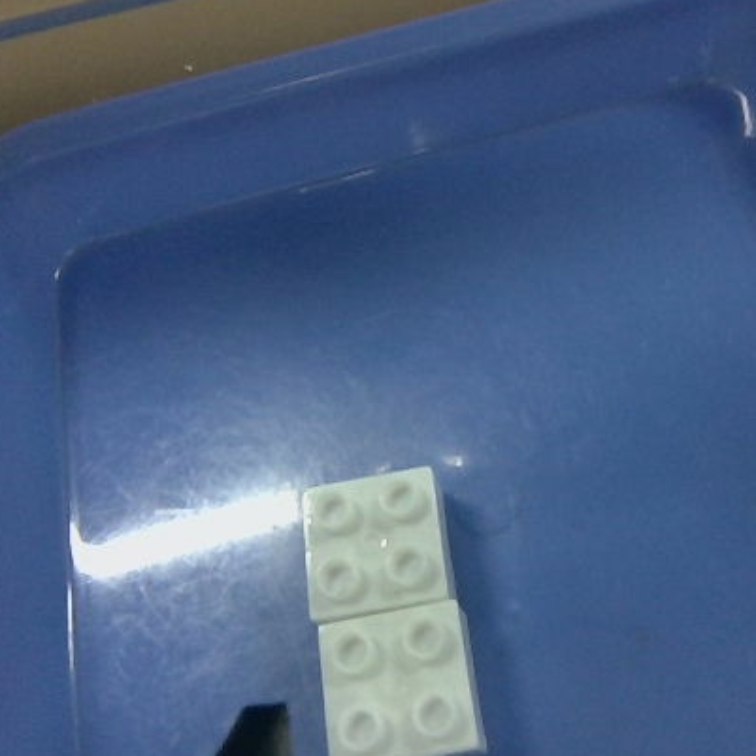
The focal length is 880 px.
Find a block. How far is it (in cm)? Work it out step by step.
Location: (398, 677)
Edges: (325, 700), (472, 675)
Span in the image = √((472 − 325)² + (700 − 675)²) = 149 px
Physical span ≈ 3.3 cm
Distance = focal length × physical span ÷ span in the image = 880 × 3.3 ÷ 149 = 19.5 cm
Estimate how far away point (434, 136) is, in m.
0.270
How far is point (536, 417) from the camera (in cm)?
23.3
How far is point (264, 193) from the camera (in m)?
0.272
